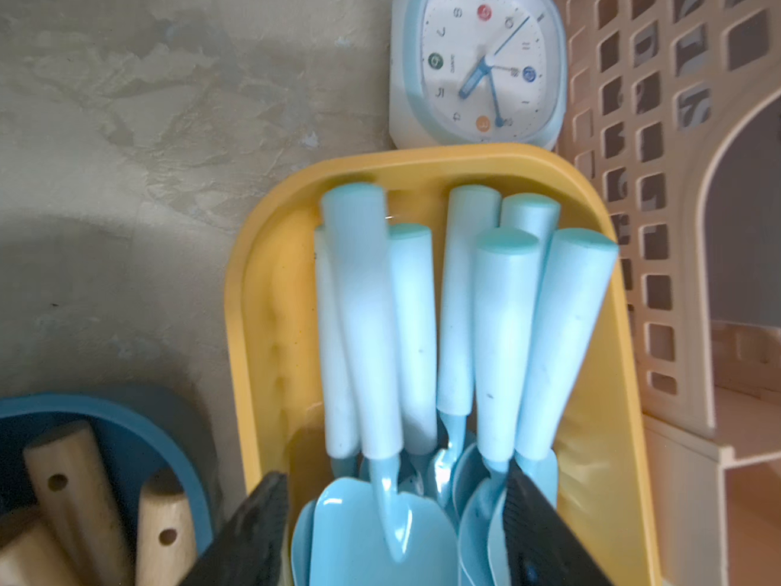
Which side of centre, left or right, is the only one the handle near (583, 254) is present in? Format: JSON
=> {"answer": "right"}
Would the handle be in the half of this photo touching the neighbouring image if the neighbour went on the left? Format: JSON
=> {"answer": "no"}
